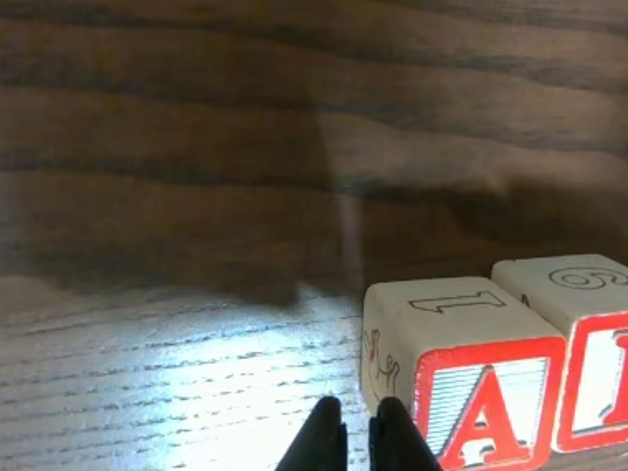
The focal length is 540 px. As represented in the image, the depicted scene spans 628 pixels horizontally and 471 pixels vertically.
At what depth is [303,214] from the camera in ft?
0.349

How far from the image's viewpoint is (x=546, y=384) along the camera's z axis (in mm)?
93

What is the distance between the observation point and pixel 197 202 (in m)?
0.102

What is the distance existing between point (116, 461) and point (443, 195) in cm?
8.8

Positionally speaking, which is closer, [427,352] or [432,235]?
[427,352]

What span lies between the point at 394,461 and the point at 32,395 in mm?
73

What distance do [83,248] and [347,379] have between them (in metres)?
0.061

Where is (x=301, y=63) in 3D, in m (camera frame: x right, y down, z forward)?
(-0.002, -0.031, 0.098)

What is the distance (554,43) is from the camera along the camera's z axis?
106mm

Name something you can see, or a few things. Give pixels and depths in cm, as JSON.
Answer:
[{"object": "block", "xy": [485, 412], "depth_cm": 9.2}, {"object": "wooden worktop", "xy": [70, 137], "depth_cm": 9.4}]

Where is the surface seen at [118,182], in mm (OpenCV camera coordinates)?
(-34, -9, 98)

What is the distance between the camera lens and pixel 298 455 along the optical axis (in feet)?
0.240

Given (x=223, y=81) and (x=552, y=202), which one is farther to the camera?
(x=552, y=202)

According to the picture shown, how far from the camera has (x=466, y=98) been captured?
0.348 ft

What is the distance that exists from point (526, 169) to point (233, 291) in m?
0.067

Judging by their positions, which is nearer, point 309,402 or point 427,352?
point 427,352

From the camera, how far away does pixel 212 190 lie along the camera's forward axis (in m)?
0.102

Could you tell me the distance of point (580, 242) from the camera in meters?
0.122
